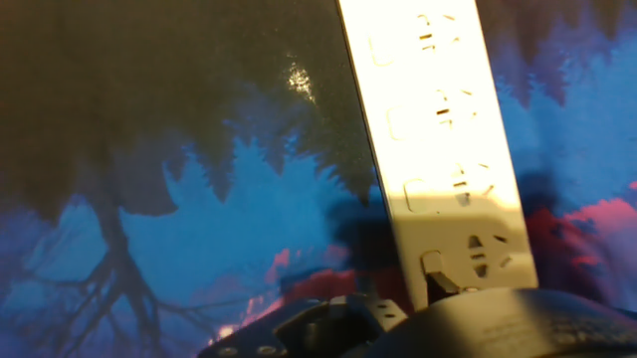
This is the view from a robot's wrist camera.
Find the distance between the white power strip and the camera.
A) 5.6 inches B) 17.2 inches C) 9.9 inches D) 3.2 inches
C
